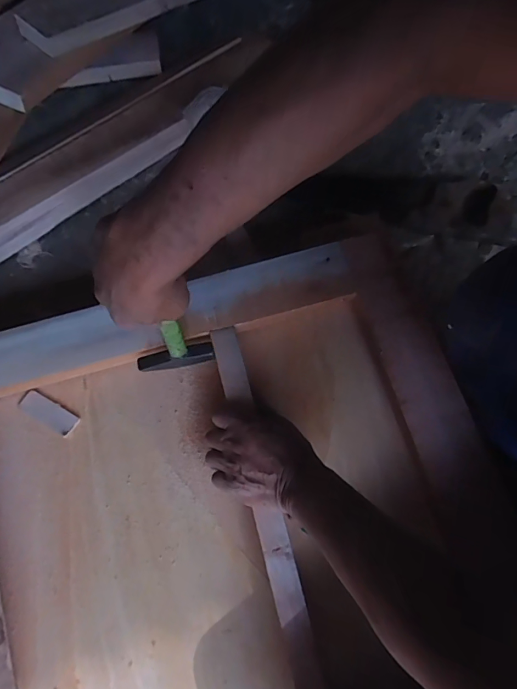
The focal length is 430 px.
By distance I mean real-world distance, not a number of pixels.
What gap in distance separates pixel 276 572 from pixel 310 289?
333 millimetres

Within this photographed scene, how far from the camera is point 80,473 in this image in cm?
52.5

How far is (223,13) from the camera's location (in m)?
0.811

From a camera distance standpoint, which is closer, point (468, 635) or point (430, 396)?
point (468, 635)

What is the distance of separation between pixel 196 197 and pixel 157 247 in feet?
0.145

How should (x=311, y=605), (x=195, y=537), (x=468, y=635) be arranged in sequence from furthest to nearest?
(x=195, y=537) > (x=311, y=605) > (x=468, y=635)

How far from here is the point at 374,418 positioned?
53.4 cm

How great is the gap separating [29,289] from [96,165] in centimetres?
21.8

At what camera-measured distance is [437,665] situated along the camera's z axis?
0.829ft

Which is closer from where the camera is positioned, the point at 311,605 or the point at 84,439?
the point at 311,605

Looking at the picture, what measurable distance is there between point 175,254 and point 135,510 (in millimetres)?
348

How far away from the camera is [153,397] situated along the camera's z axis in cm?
56.0

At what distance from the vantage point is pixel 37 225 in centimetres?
67.0

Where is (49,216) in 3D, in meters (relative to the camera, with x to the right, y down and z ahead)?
(-0.327, -0.200, 0.673)

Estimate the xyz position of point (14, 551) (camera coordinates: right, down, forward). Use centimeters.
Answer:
(-28.1, 23.8, 49.5)

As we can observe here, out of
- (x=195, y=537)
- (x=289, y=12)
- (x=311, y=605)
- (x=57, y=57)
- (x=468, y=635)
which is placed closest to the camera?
(x=468, y=635)

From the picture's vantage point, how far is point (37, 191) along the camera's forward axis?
0.655 m

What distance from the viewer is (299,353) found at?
555 mm

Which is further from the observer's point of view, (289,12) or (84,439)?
(289,12)

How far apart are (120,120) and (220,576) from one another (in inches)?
26.53

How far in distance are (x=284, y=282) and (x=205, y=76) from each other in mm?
417

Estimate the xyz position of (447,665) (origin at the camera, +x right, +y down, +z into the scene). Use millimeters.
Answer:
(110, 186, 250)

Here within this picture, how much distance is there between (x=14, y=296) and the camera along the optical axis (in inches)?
26.02
